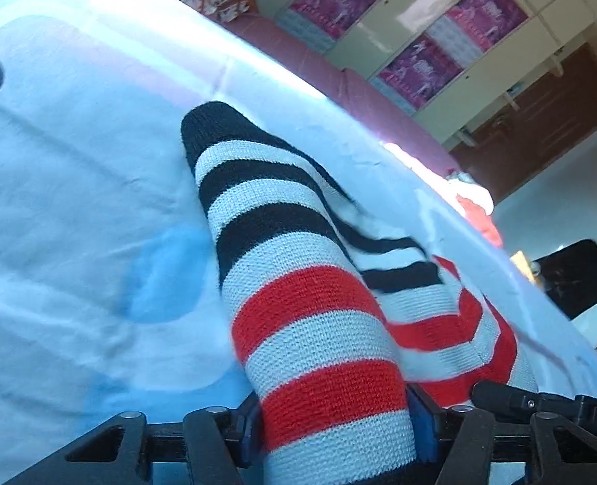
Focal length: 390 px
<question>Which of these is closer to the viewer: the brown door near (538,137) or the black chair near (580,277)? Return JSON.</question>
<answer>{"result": "black chair"}</answer>
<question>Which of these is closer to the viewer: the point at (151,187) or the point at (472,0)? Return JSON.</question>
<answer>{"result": "point at (151,187)"}</answer>
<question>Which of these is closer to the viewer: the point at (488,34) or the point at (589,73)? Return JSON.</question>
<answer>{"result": "point at (488,34)"}</answer>
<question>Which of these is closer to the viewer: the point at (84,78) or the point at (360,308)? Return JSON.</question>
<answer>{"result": "point at (360,308)"}</answer>
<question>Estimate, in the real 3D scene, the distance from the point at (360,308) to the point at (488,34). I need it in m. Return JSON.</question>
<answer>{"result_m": 2.80}</answer>
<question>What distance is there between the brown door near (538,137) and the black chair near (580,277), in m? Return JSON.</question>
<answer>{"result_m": 1.45}</answer>
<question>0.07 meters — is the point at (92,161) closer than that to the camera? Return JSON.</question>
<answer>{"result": false}</answer>
